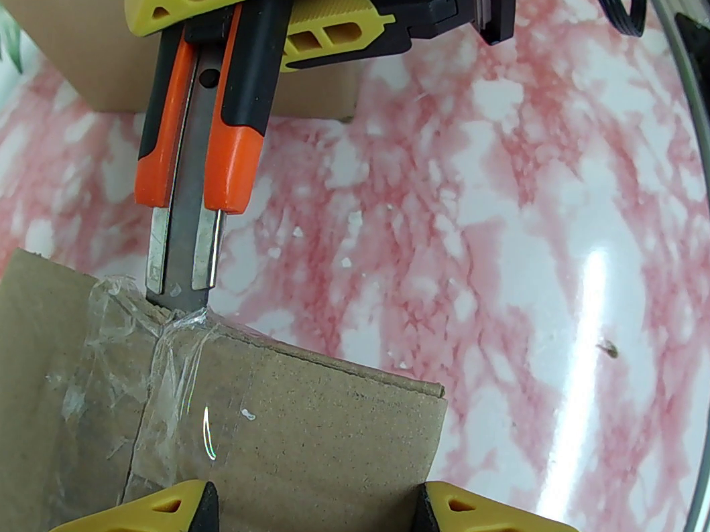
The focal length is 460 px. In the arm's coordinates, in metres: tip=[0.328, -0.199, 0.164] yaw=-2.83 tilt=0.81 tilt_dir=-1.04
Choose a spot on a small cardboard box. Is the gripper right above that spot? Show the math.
Small cardboard box: pixel (308, 419)
Going straight down, the gripper lands at: (287, 490)
Error right in the image ≈ 0.005 m
Error up in the image ≈ 0.016 m
Image right, in the arm's axes = (cos(yaw), sin(yaw)) = (cos(-2.83), sin(-2.83)) = (-0.952, -0.307)
Image up, in the arm's axes = (-sin(yaw), cos(yaw)) = (0.307, -0.952)
Move = error right · image right + error up · image up = 0.005 · (-0.952, -0.307) + 0.016 · (0.307, -0.952) = (0.000, -0.017) m
Target = tip + move = (0.328, -0.199) + (0.000, -0.017) = (0.328, -0.216) m
Distance to move = √(0.000² + (-0.017)²) = 0.017 m
Lined up (within 0.02 m)? 0.017 < 0.02, so yes
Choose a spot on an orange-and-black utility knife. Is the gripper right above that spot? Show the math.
Orange-and-black utility knife: pixel (234, 157)
Going straight down, the gripper lands at: (287, 490)
Error right in the image ≈ -0.010 m
Error up in the image ≈ 0.076 m
Image right, in the arm's axes = (cos(yaw), sin(yaw)) = (cos(-2.83), sin(-2.83)) = (-0.952, -0.307)
Image up, in the arm's axes = (-sin(yaw), cos(yaw)) = (0.307, -0.952)
Move = error right · image right + error up · image up = -0.010 · (-0.952, -0.307) + 0.076 · (0.307, -0.952) = (0.033, -0.069) m
Target = tip + move = (0.328, -0.199) + (0.033, -0.069) = (0.361, -0.268) m
Distance to move = √(0.033² + (-0.069)²) = 0.076 m
Lined up (within 0.02 m)? 0.076 ≥ 0.02, so no
